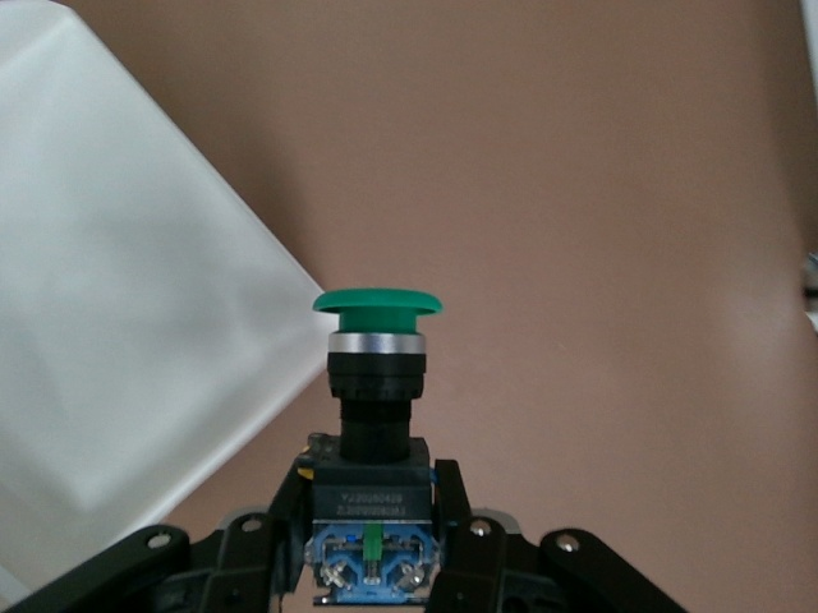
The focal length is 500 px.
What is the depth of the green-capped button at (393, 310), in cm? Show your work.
Physical size ≈ 3.5 cm
Edge pixels: (317, 310), (440, 310)
Size in pixels = 440 − 317 = 123 px
Depth = focal length × physical size ÷ size in pixels = 500 × 3.5 ÷ 123 = 14.2 cm
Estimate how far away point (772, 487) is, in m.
0.44
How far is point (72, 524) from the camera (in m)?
0.29
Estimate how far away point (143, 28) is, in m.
0.36
